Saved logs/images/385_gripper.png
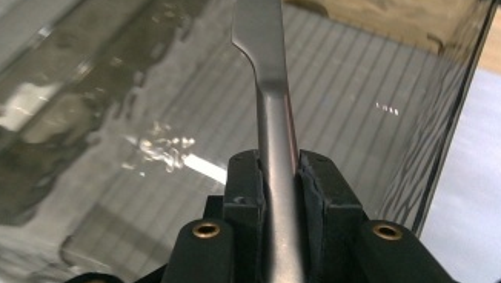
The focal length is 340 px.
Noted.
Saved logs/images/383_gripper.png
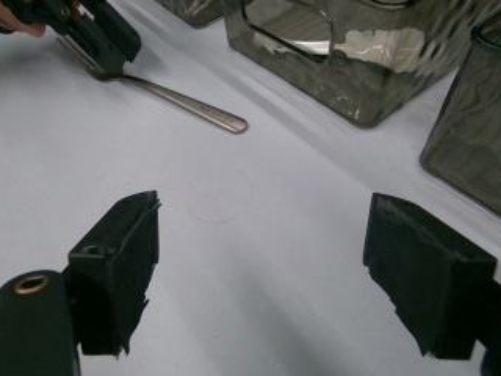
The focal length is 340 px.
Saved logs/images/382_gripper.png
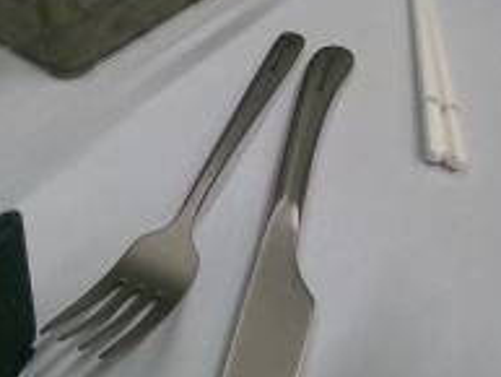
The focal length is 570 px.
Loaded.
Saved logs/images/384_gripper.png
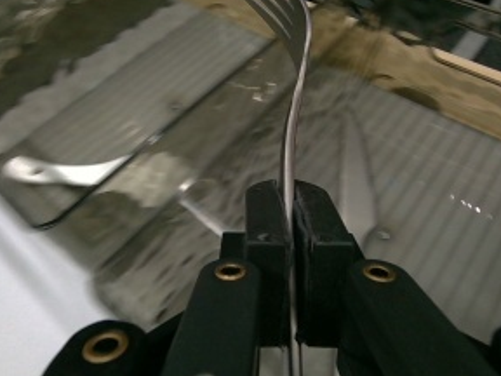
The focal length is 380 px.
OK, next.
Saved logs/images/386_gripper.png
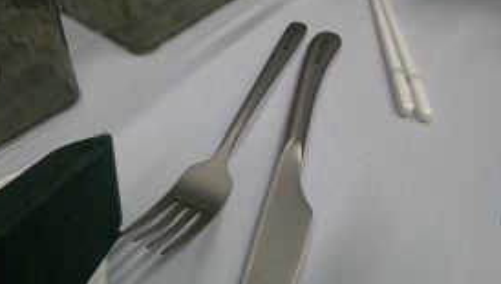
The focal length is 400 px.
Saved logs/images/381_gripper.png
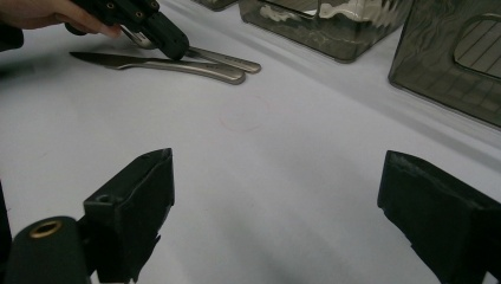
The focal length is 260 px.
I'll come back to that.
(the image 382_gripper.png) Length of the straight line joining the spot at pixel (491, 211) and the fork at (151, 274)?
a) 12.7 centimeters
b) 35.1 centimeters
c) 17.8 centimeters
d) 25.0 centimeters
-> a)
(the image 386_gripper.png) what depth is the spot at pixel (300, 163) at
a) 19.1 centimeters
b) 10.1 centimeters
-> a)
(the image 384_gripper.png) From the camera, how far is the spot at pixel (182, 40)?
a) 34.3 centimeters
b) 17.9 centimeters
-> a)
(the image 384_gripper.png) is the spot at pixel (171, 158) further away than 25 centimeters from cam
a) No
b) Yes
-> a)
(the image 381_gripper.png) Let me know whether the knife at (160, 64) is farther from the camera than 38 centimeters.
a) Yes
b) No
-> b)
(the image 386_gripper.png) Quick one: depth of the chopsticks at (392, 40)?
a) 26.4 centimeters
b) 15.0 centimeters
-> a)
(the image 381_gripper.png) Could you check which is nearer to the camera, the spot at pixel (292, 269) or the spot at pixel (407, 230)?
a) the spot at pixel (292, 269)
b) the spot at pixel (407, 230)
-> b)
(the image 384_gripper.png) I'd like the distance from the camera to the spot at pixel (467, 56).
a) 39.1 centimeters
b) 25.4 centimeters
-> b)
